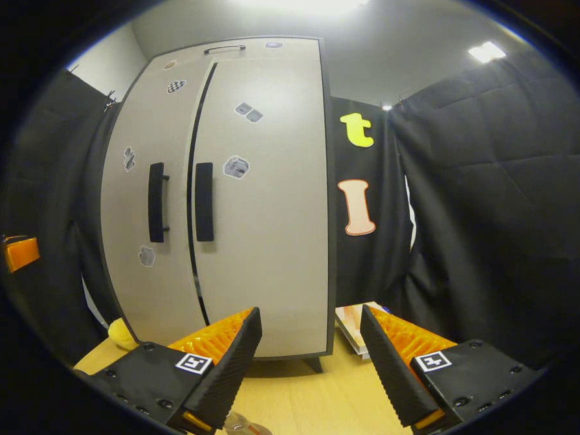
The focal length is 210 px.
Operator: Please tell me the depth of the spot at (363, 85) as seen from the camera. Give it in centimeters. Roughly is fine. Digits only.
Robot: 111
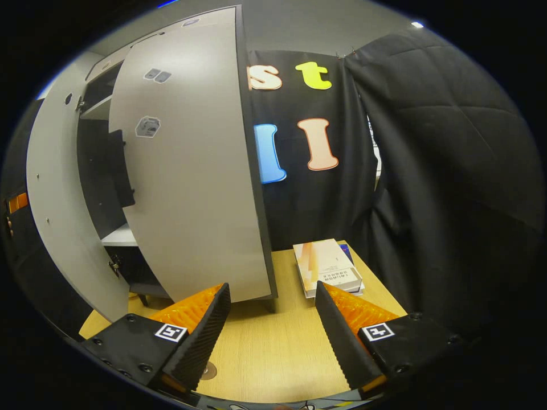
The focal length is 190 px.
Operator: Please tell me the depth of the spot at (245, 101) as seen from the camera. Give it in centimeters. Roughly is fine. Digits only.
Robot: 26
